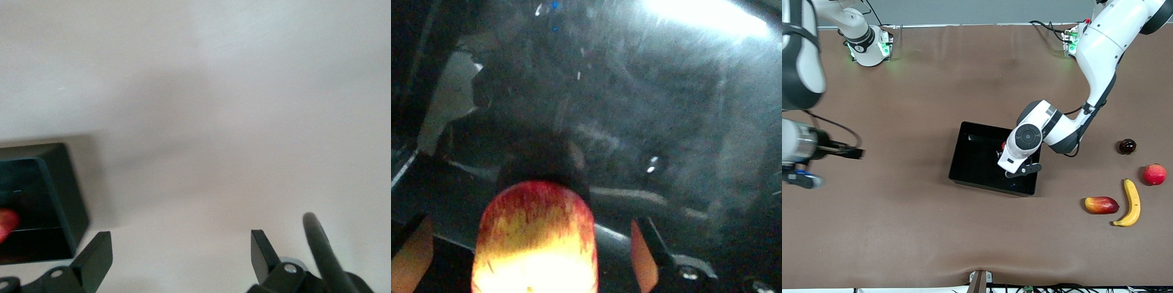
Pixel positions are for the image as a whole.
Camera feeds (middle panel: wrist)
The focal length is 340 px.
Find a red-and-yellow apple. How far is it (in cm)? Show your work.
Pixel: (534, 250)
Edge pixels: (476, 246), (596, 246)
Apparent size = 596 - 476 = 120 px
True size ~ 5.9 cm
Depth = focal length * true size / apparent size = 340 * 5.9 / 120 = 16.7 cm
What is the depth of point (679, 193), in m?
0.21
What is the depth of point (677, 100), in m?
0.19
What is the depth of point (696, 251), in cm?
22.4
